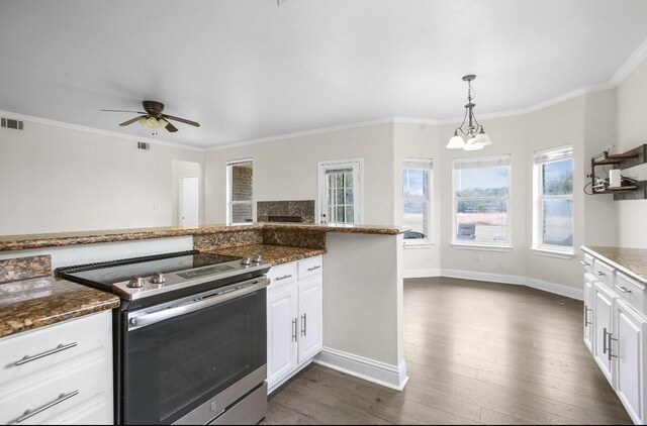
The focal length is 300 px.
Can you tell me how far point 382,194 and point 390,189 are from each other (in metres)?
0.15

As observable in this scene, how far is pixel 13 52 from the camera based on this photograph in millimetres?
2707

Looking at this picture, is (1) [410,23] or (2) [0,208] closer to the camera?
(1) [410,23]

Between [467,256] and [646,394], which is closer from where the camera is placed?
[646,394]

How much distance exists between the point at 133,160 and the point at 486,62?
19.6 ft

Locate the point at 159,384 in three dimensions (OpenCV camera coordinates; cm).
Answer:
(-38, 40, 70)

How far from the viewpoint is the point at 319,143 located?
17.9 ft

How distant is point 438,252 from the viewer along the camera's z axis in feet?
16.5

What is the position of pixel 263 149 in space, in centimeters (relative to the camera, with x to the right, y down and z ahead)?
(-124, -130, 614)

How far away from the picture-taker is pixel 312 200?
548 cm

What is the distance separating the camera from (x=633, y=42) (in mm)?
2658

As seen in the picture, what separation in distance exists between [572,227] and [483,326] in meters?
2.16

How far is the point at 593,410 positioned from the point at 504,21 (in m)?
2.67

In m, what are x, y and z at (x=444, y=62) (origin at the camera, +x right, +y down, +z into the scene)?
(1.18, -1.48, 2.93)

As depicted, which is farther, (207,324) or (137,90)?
(137,90)

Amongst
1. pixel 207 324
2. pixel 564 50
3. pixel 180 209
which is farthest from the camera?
pixel 180 209

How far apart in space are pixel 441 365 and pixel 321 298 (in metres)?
0.95

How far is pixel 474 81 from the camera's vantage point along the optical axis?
339cm

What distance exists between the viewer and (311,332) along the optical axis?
2.10 meters

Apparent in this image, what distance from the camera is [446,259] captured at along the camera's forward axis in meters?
4.99

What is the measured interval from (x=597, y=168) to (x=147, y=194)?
7.15 m

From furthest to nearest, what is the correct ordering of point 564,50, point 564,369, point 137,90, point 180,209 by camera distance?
1. point 180,209
2. point 137,90
3. point 564,50
4. point 564,369

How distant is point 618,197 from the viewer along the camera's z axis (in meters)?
3.26
